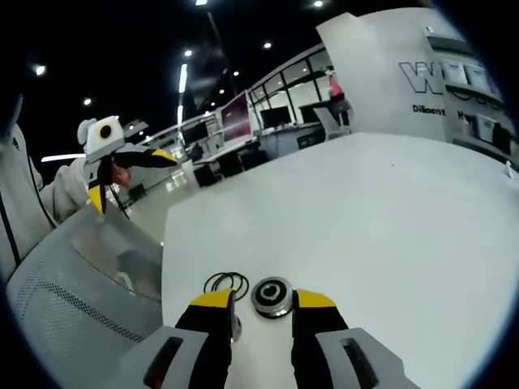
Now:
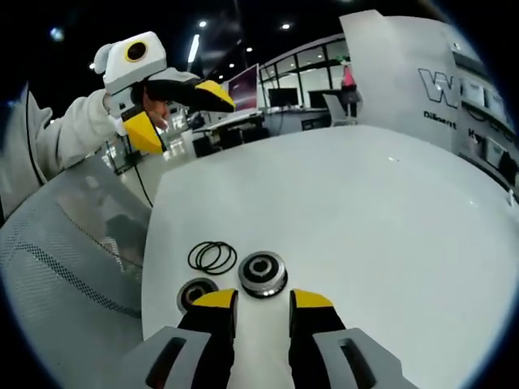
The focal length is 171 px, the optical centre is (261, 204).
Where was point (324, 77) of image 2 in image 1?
[312, 90]
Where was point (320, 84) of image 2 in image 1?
[310, 98]
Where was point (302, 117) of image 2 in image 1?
[297, 134]
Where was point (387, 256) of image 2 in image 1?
[389, 264]
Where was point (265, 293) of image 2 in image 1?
[277, 314]
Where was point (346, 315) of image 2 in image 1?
[354, 325]
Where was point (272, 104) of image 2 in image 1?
[266, 125]
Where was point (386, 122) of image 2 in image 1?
[378, 125]
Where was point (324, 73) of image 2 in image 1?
[312, 86]
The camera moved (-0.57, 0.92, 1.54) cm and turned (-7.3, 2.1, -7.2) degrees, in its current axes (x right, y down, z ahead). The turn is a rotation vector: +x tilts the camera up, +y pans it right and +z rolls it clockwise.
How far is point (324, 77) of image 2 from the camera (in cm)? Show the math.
Match in image 1: (312, 90)
Lens distortion: too large to triangulate
Depth by eye ≈ 241.0 cm
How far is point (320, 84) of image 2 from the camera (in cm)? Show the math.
Match in image 1: (310, 98)
Lens distortion: too large to triangulate
Depth by eye ≈ 258.5 cm
